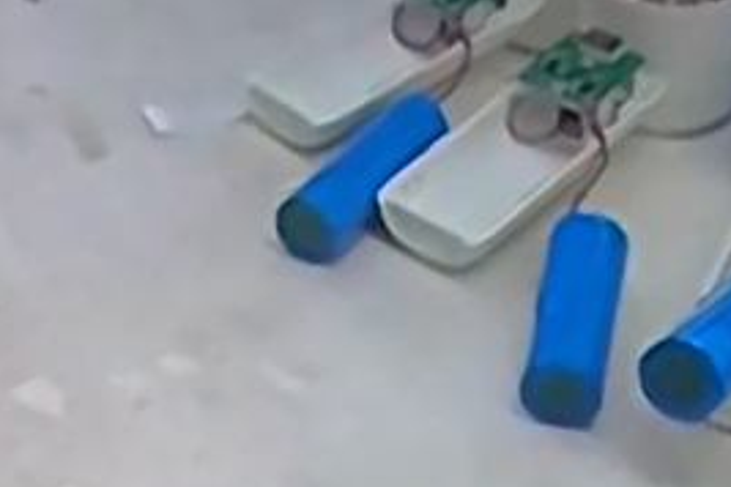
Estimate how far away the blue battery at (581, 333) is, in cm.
51.8
